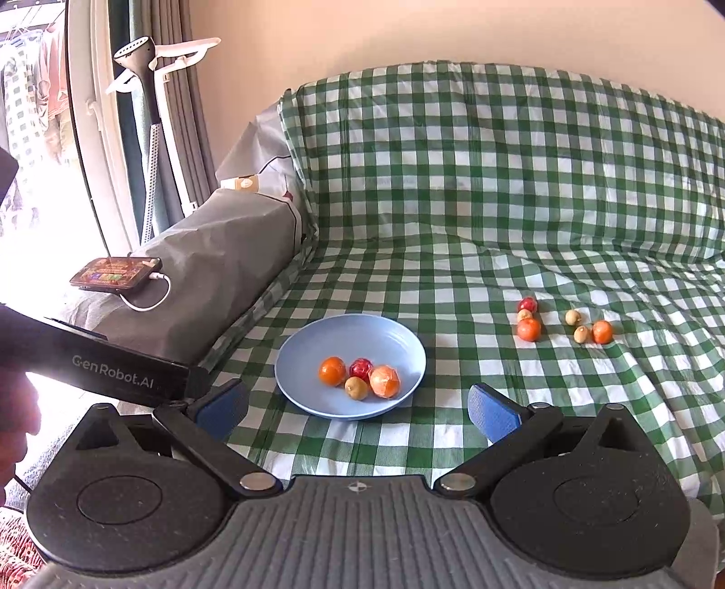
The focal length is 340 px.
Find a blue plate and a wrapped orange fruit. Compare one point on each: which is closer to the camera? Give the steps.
Blue plate: pixel (313, 345), depth ≈ 48.6 cm
Wrapped orange fruit: pixel (385, 382), depth ≈ 38.8 cm
Comparison: 38.8 < 48.6
Closer to the camera: wrapped orange fruit
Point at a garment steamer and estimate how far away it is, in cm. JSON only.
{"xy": [152, 113], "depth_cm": 67.8}
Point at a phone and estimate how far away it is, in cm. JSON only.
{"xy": [116, 272], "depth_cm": 38.8}
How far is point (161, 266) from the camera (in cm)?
41.4
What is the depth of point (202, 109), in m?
0.968
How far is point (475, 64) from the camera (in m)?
0.605
